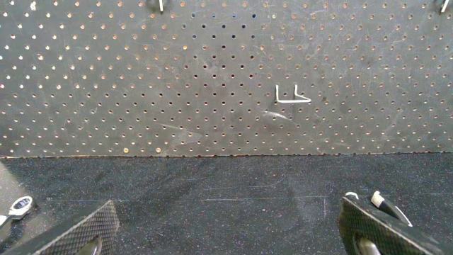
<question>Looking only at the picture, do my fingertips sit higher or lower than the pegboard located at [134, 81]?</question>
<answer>The fingertips are lower in the picture.</answer>
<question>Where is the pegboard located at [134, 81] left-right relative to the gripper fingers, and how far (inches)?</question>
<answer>Just about 5.5 in left.</answer>
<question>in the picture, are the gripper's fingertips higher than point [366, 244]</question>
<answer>Yes.</answer>
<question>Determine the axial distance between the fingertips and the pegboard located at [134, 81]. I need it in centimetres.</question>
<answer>Still 24.1 cm.</answer>
